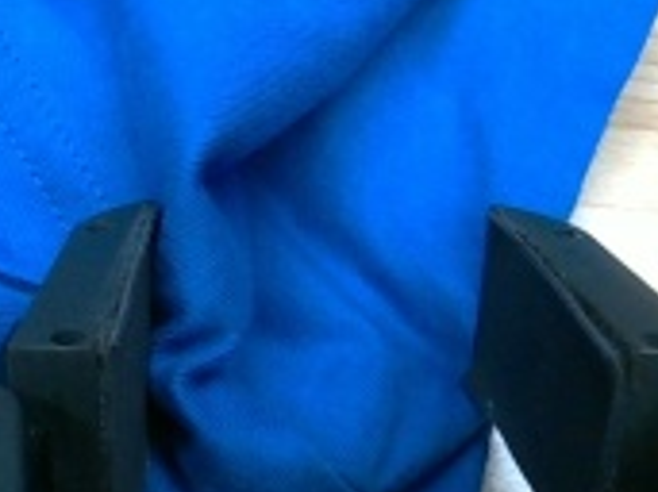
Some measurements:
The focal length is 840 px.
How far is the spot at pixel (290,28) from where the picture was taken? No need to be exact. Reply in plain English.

The distance from the camera to the spot at pixel (290,28) is 11 cm.

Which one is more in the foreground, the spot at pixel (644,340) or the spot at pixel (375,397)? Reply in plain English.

For the spot at pixel (644,340) versus the spot at pixel (375,397), closer to the camera is the spot at pixel (644,340).

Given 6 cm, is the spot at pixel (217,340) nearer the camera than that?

no

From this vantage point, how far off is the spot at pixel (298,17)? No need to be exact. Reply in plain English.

The distance between the lens and the spot at pixel (298,17) is 11 cm.

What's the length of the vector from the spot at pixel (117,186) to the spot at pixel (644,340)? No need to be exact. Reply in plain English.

The distance separating the spot at pixel (117,186) and the spot at pixel (644,340) is roughly 6 cm.

